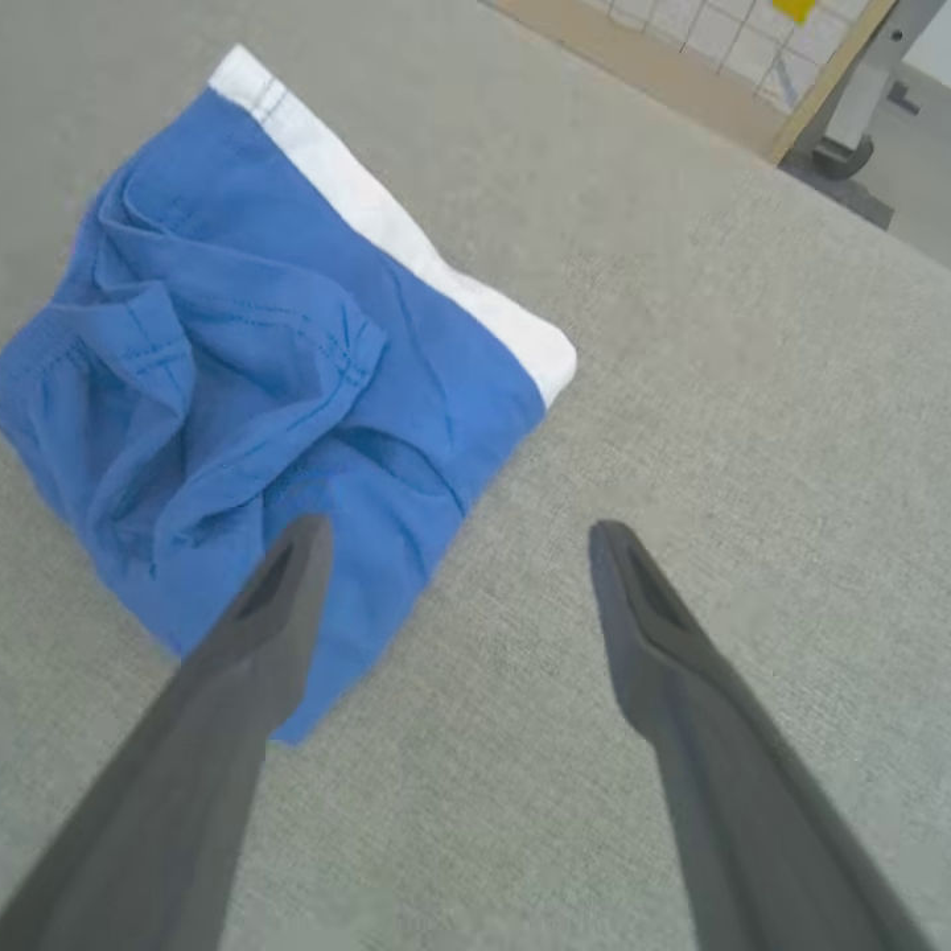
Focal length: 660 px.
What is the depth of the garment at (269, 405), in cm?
19.8
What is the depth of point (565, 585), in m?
0.228
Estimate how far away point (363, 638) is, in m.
0.191
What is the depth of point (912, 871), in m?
0.208
